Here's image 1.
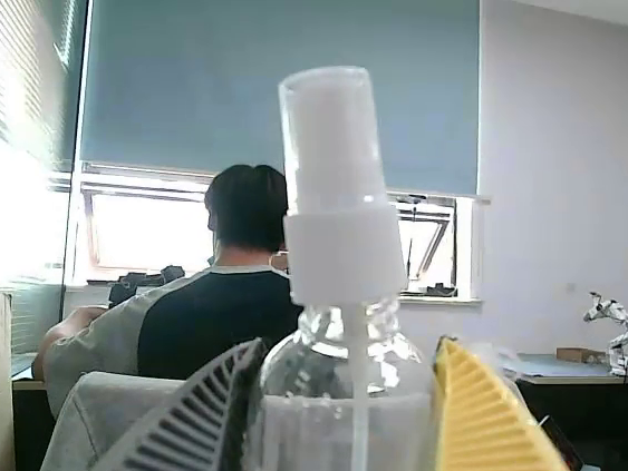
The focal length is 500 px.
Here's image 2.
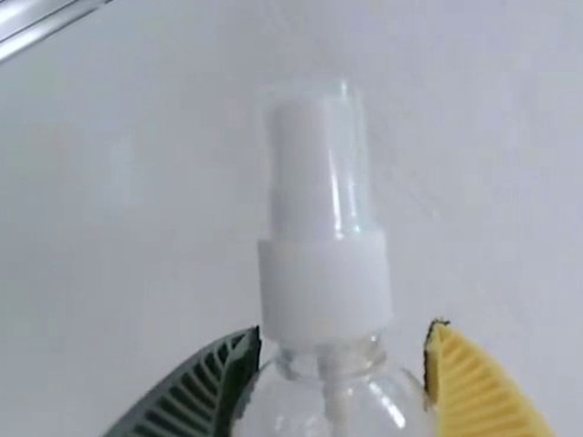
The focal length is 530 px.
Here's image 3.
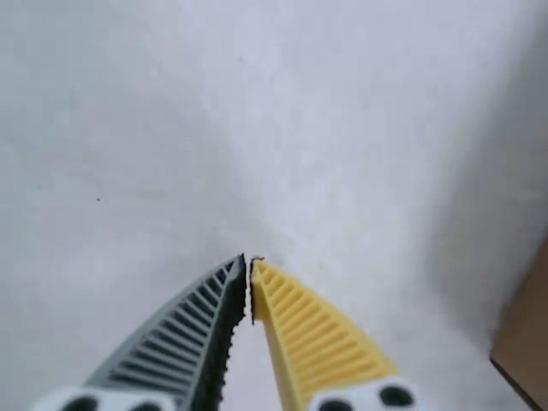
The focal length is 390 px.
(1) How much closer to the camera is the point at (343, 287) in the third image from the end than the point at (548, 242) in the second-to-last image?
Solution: 0.15 metres
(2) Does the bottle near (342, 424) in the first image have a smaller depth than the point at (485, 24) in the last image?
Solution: yes
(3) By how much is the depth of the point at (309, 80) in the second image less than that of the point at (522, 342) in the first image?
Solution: 2.83 metres
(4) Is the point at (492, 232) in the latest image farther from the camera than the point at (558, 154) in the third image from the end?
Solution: no
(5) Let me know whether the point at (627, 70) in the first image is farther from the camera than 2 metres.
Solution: yes
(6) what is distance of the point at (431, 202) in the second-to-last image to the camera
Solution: about 0.26 metres
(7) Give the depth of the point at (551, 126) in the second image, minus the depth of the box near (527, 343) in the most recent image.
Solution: 0.14 metres
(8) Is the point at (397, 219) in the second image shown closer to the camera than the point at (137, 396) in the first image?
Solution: yes
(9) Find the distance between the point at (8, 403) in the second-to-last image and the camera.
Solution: about 0.25 metres
